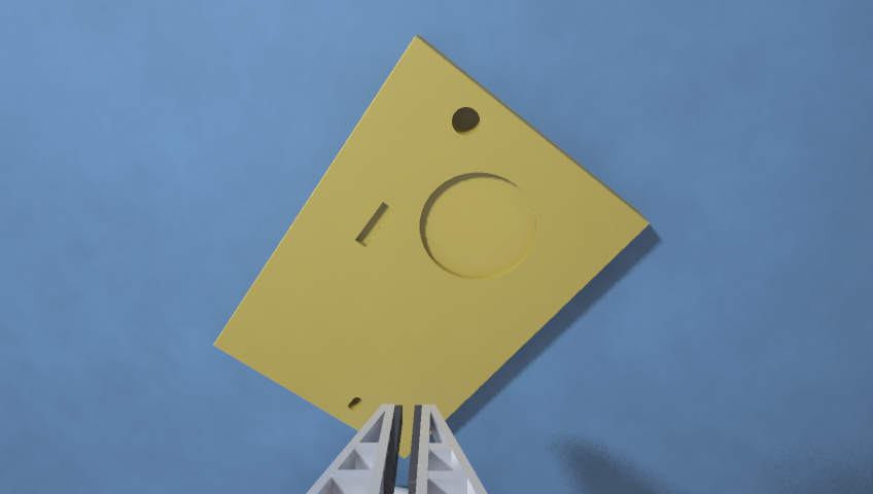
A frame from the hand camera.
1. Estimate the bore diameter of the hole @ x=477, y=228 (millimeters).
54
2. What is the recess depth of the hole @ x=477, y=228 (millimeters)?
4
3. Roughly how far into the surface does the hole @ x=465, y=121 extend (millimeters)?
14
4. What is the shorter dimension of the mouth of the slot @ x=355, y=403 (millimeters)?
5
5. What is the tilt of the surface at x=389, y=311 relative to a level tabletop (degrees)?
0
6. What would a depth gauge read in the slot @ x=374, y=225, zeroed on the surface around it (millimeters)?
3
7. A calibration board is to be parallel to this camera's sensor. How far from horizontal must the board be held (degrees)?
25
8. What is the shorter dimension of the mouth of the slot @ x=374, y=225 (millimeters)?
6
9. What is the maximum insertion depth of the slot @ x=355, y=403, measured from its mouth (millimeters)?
7
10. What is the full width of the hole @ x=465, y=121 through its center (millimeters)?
12
